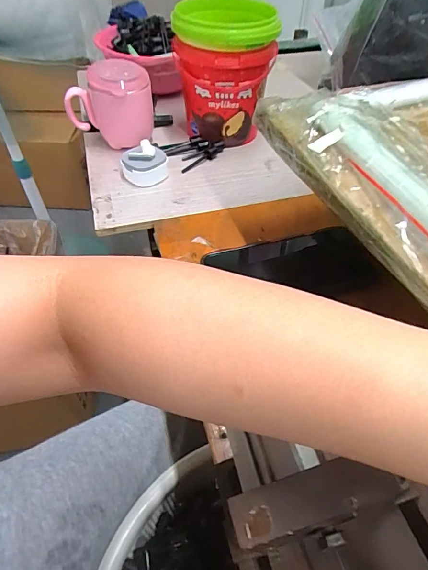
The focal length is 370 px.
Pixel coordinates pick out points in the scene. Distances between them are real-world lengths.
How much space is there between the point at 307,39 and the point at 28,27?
4.069 feet

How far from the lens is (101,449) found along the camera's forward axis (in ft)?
1.344

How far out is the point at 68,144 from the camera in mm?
1421

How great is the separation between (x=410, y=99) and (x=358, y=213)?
0.526 feet

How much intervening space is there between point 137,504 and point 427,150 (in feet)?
1.396

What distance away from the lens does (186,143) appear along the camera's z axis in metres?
0.540

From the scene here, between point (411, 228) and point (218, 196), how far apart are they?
0.960 ft

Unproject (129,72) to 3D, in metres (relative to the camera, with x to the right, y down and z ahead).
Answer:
(-0.106, -0.271, 0.479)

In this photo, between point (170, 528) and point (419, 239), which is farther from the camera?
point (170, 528)

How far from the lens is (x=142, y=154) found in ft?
1.537

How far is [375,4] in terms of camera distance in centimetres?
36.9

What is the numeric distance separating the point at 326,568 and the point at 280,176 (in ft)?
1.388

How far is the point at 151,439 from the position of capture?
436mm

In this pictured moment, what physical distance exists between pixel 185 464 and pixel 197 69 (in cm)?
48.4

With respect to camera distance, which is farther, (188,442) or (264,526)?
(188,442)

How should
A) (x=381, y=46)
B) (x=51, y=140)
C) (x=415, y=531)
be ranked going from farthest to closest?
(x=51, y=140) → (x=381, y=46) → (x=415, y=531)

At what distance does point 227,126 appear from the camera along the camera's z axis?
0.521 meters

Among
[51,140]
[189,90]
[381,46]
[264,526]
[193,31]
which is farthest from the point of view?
[51,140]

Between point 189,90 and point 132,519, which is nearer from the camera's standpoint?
point 132,519

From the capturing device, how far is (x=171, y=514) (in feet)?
1.375

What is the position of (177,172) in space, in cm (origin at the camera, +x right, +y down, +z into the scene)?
(-4.8, -15.3, 50.8)

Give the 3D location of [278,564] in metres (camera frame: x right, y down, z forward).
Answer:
(0.035, 0.152, 0.203)

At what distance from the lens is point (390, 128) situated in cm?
27.9
